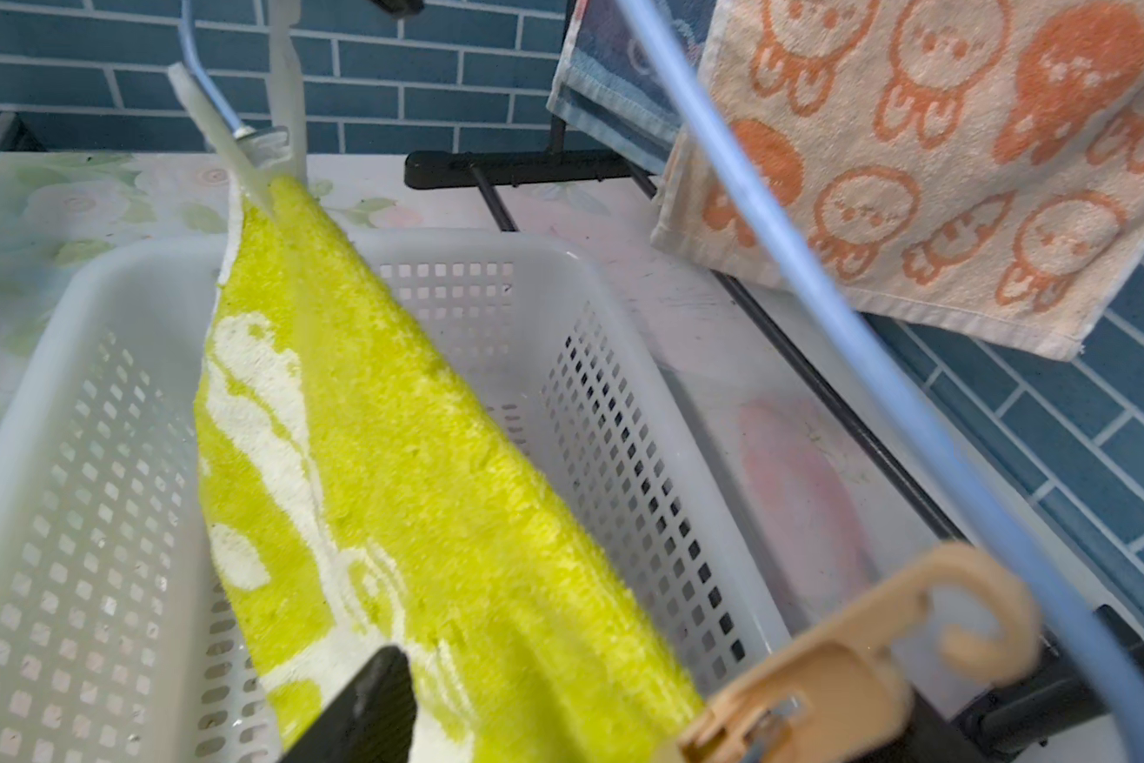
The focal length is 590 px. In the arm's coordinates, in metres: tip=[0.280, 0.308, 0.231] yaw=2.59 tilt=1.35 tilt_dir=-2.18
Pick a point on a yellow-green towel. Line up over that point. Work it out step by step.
Yellow-green towel: pixel (415, 477)
Spot straight below the gripper: (563, 755)
Offset right in the picture ≈ -0.045 m
Offset up in the picture ≈ 0.054 m
Picture right, in the arm's axes = (cos(yaw), sin(yaw)) = (cos(2.59), sin(2.59)) = (-0.852, 0.524)
Picture up, in the arm's axes = (-sin(yaw), cos(yaw)) = (-0.524, -0.852)
Move = offset right · picture right + offset up · picture up = -0.045 · (-0.852, 0.524) + 0.054 · (-0.524, -0.852) = (0.010, -0.070) m
Goal = tip + move = (0.280, 0.308) + (0.010, -0.070) = (0.290, 0.238) m
Distance to move = √(0.010² + (-0.070)²) = 0.071 m
Lined up before moving (within 0.02 m)? 0.071 ≥ 0.02, so no
